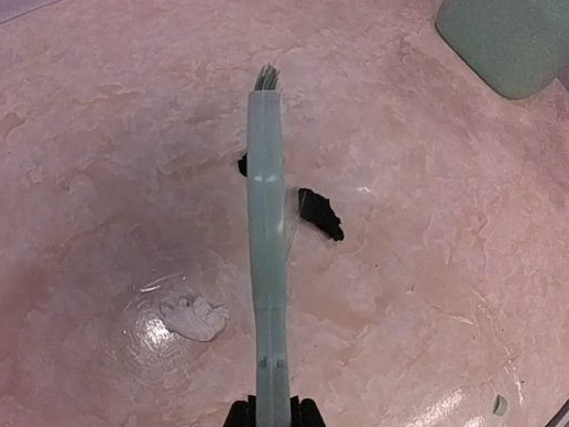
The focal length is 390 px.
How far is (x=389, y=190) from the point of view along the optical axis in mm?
356

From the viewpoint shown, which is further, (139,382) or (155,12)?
(155,12)

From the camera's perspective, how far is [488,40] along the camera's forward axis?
16.37 inches

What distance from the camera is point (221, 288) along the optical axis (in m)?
0.29

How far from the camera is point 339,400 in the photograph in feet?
0.89

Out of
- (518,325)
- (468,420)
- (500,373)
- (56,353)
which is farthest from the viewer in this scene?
(518,325)

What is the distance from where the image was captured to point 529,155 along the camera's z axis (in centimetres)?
42.2

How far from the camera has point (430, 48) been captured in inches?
18.46

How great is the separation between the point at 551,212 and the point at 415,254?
0.707ft

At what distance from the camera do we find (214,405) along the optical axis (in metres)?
0.25

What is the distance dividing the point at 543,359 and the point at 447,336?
0.12 meters

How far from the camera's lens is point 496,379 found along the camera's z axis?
0.972 ft

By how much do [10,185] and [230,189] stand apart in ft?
0.68

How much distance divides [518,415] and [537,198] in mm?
246

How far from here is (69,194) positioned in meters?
0.30

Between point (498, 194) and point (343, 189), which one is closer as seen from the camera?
point (343, 189)

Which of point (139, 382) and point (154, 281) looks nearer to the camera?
point (139, 382)

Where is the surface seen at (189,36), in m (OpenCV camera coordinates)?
(-0.105, -0.200, 0.399)

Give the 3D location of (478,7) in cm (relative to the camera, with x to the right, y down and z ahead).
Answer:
(24.5, -25.9, 40.0)

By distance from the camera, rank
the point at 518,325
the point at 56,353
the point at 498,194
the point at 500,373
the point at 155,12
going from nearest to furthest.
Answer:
the point at 56,353
the point at 500,373
the point at 518,325
the point at 498,194
the point at 155,12

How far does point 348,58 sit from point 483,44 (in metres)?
0.19

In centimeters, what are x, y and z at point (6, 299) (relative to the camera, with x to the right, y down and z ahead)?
(-22.5, 6.9, 25.3)

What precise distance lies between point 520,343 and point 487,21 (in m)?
0.37
